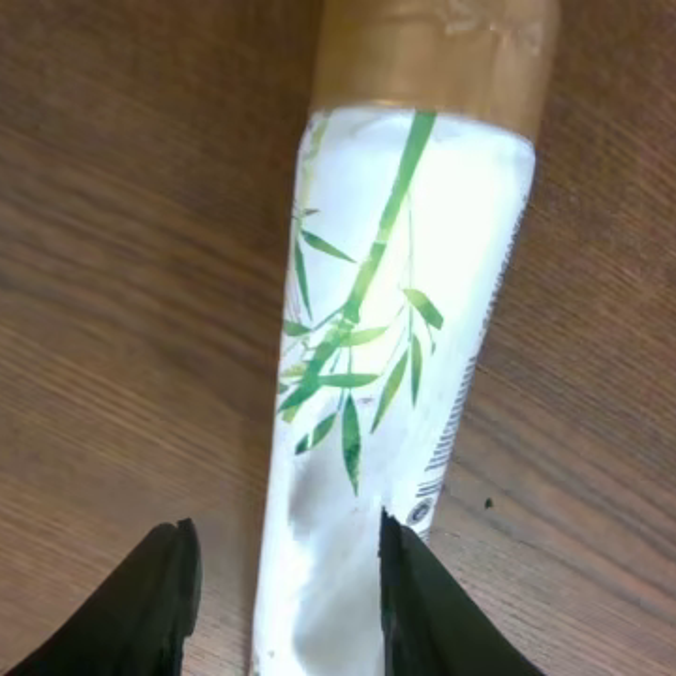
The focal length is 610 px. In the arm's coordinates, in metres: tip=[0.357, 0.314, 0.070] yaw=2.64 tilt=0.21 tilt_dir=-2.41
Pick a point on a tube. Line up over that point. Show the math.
Tube: pixel (415, 160)
Where the gripper would land: (256, 397)
Error right in the picture ≈ 0.031 m
Error up in the picture ≈ 0.062 m
Picture right, in the arm's axes = (cos(yaw), sin(yaw)) = (cos(2.64), sin(2.64)) = (-0.877, 0.481)
Picture up, in the arm's axes = (-sin(yaw), cos(yaw)) = (-0.481, -0.877)
Move = error right * picture right + error up * picture up = 0.031 * (-0.877, 0.481) + 0.062 * (-0.481, -0.877) = (-0.057, -0.039) m
New position = tip + move = (0.357, 0.314) + (-0.057, -0.039) = (0.300, 0.275) m
Length of the move = sqrt((-0.057)^2 + (-0.039)^2) = 0.069 m
Lined up before the move (within 0.02 m)? 0.069 >= 0.02, so no
